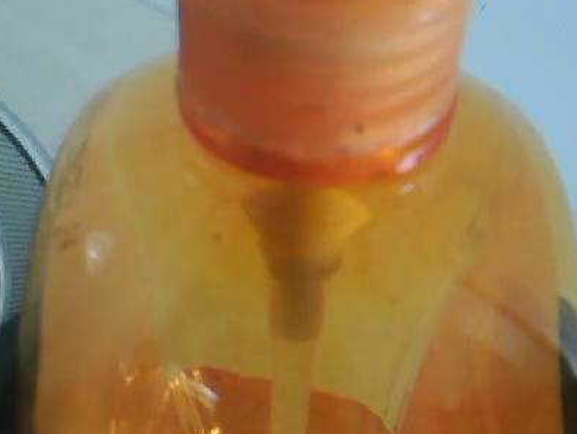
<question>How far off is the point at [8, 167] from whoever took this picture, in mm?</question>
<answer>Maybe 242 millimetres.</answer>
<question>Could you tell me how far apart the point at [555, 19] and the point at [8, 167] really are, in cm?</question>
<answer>Roughly 28.9 centimetres in a straight line.</answer>
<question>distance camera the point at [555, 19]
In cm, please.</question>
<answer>Approximately 38.0 centimetres.</answer>
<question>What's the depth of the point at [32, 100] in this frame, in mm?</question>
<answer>Depth: 357 millimetres.</answer>
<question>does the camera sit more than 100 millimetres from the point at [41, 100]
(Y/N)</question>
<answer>Y.</answer>
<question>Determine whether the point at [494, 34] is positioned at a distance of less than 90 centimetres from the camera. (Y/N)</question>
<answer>Y.</answer>
